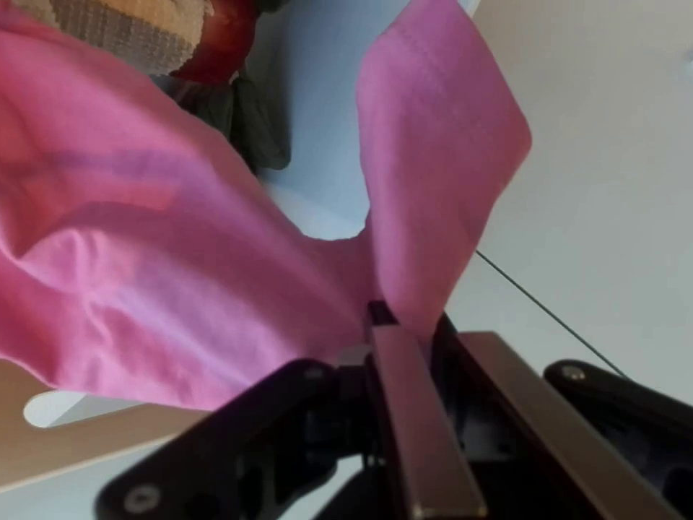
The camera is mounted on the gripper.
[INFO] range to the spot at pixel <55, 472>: 32.8 centimeters
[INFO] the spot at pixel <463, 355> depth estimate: 13.3 centimeters
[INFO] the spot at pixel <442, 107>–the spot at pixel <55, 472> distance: 33.2 centimeters
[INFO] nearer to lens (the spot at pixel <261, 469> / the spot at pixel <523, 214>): the spot at pixel <261, 469>
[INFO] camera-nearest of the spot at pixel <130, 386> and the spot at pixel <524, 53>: the spot at pixel <130, 386>
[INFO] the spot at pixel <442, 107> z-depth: 14.6 centimeters
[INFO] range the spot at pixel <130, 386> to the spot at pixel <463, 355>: 10.1 centimeters
